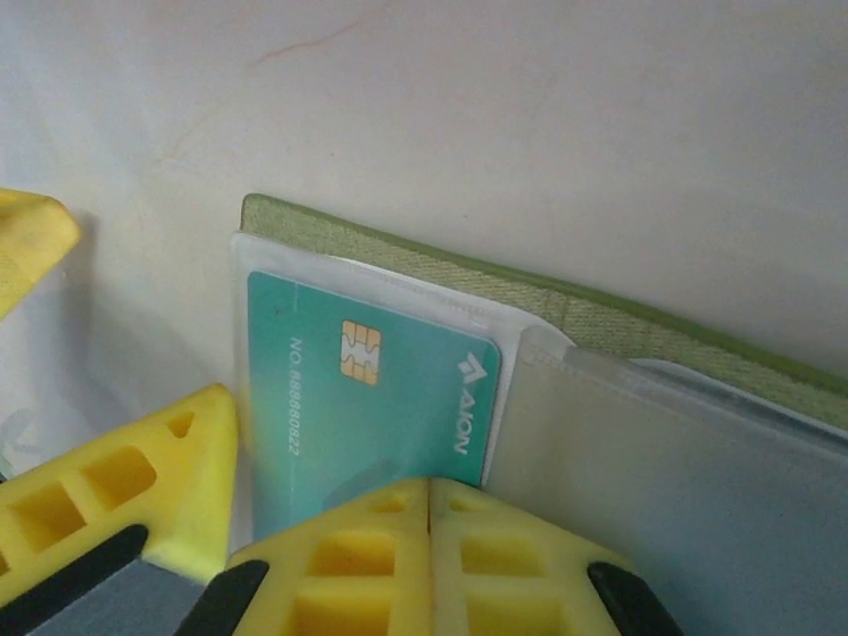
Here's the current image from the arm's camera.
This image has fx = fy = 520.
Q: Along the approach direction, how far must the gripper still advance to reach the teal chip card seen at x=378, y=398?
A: Roughly 1.5 centimetres.
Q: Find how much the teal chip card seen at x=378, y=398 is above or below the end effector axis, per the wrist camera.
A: Up by 1.3 centimetres.
